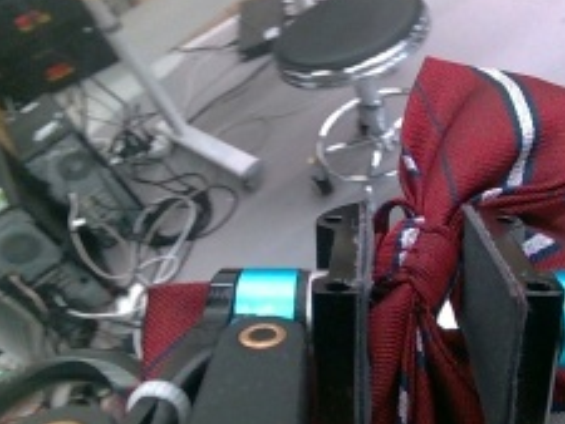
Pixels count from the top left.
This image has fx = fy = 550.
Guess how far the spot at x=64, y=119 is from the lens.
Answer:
Approx. 1.51 m.
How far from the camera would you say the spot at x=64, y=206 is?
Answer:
Approx. 1.48 m.
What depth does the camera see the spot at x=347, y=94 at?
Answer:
Approx. 1.71 m.
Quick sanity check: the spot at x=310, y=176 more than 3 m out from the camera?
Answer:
No.
